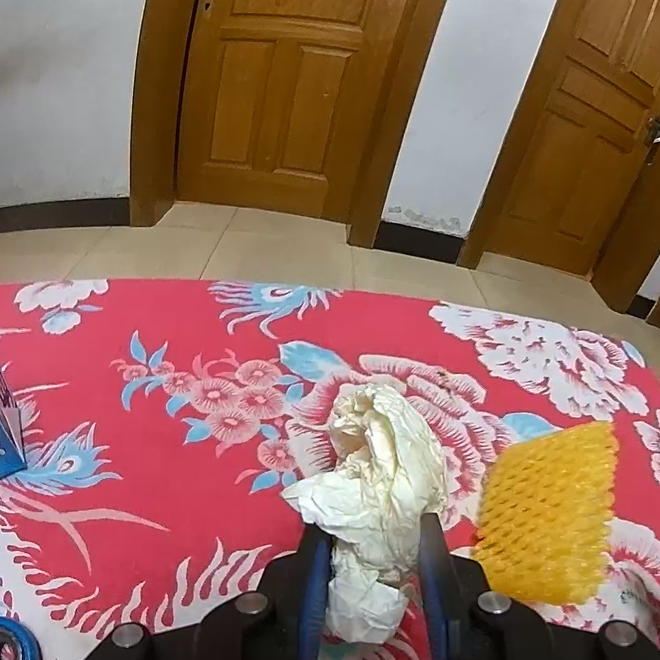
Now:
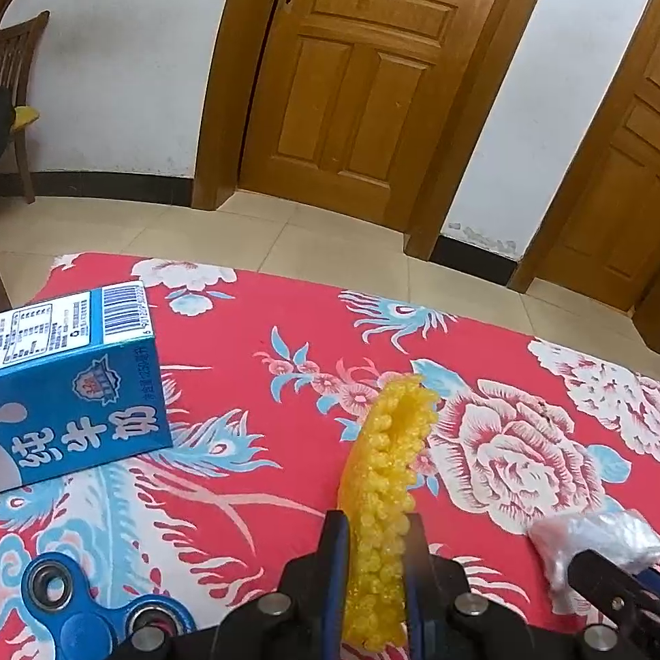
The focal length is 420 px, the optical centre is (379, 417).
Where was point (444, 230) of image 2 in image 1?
[385, 215]
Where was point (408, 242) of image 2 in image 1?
[350, 232]
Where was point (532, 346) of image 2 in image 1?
[435, 311]
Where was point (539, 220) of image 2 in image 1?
[481, 193]
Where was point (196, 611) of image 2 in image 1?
[40, 633]
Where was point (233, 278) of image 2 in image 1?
[104, 288]
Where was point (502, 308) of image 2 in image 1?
[451, 287]
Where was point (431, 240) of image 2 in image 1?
[373, 227]
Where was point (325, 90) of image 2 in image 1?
[252, 90]
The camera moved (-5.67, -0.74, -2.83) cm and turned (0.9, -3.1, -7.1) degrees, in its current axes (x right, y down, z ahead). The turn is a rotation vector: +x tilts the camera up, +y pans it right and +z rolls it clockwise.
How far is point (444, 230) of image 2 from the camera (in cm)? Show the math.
In image 1: (385, 215)
Lens distortion: too large to triangulate
Depth ≈ 149.1 cm
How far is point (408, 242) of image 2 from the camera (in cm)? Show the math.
In image 1: (350, 232)
Lens distortion: too large to triangulate
Depth ≈ 153.8 cm
